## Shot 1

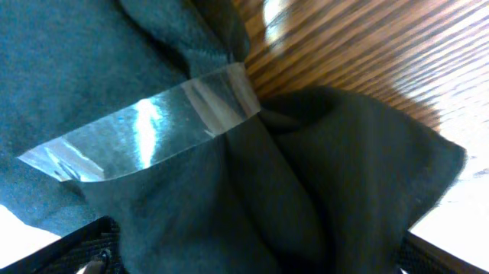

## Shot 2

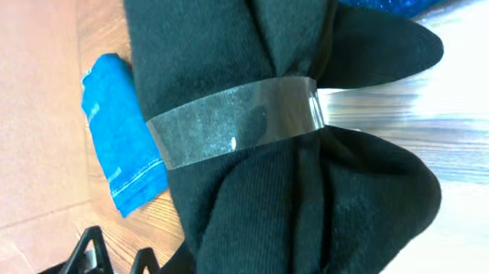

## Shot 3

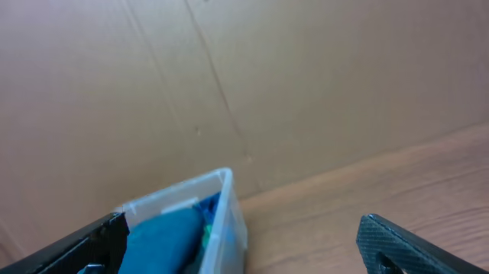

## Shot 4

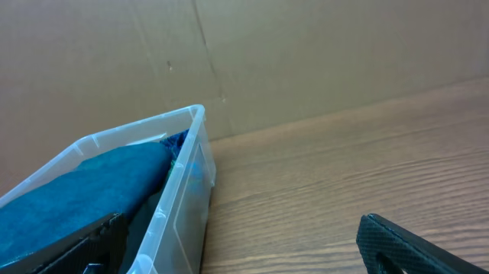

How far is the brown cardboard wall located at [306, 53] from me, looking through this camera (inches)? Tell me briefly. It's roughly 22in from the lens.
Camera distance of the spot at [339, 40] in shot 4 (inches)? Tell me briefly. It's 22in away.
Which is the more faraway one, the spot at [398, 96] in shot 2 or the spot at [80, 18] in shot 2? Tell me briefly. That would be the spot at [80, 18] in shot 2.
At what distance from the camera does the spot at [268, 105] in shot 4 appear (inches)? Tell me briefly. Around 24in.
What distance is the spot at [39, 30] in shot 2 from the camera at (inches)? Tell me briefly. Close to 26in.
